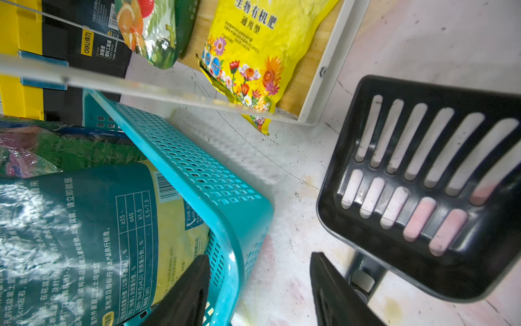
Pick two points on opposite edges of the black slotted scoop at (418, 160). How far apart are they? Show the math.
Actual size ≈ 12.0 cm
Edge pixels: (418, 287), (419, 82)
Size in pixels = √((419 − 418)² + (287 − 82)²) = 205 px
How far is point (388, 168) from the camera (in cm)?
14.1
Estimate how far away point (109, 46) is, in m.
0.372
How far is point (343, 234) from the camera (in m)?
0.148
